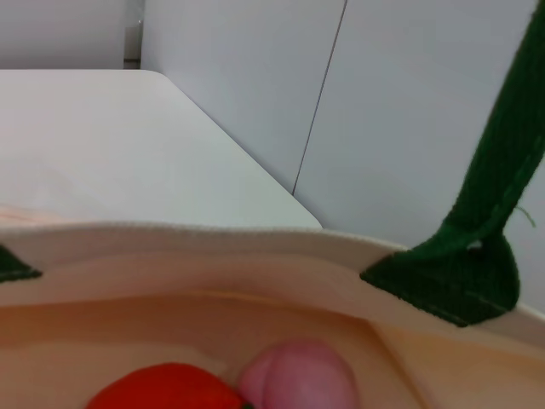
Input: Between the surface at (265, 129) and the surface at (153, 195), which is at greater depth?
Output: The surface at (265, 129) sits farther back.
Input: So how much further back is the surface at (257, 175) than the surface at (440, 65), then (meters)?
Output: It's 0.185 m deeper.
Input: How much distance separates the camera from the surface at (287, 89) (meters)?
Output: About 0.511 m.
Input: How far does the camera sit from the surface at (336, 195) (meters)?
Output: I'd say 0.473 m.
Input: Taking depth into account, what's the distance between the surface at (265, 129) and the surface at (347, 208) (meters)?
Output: Roughly 0.146 m in a straight line.
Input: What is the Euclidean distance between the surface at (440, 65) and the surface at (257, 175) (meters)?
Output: Roughly 0.238 m.
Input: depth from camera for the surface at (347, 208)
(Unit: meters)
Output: Its depth is about 0.463 m.
